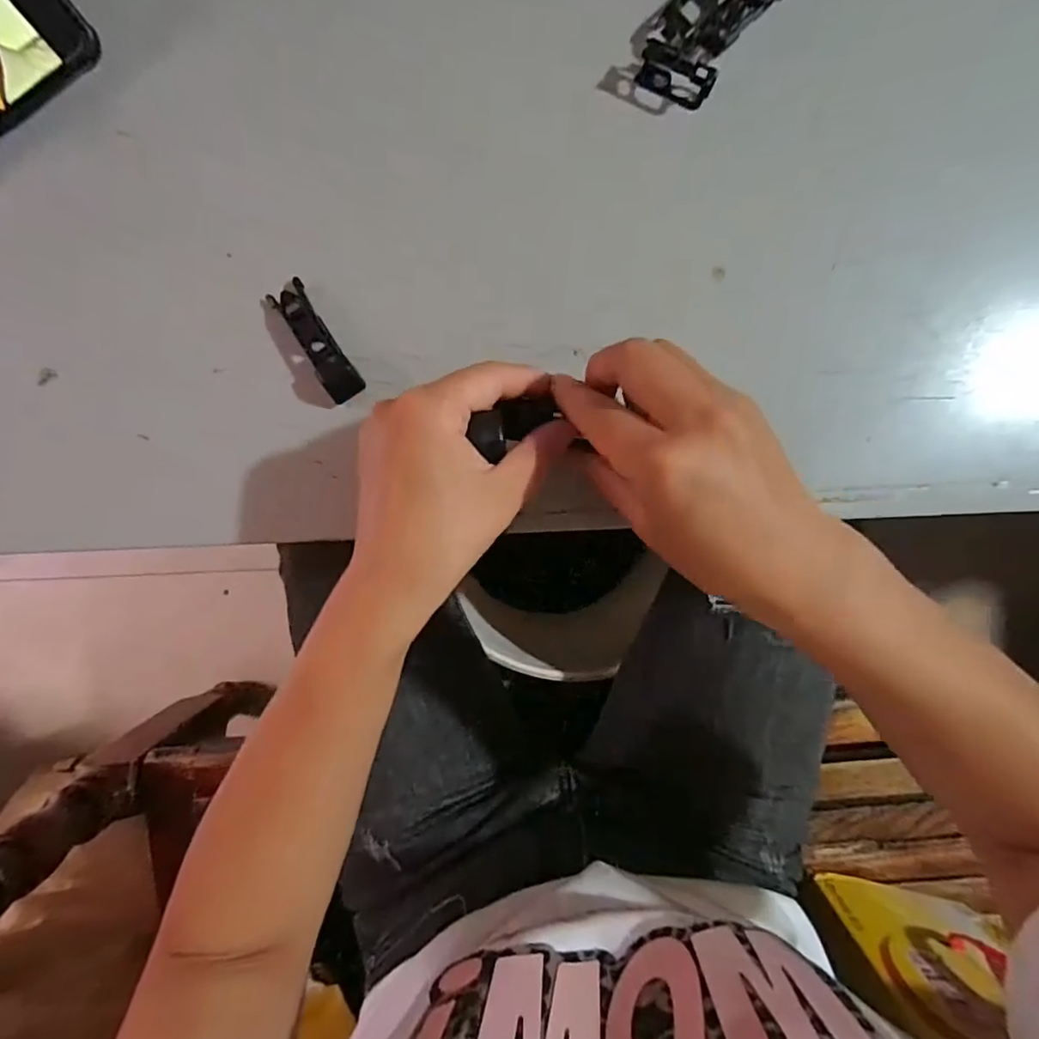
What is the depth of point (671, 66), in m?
0.29
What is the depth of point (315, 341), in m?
0.29
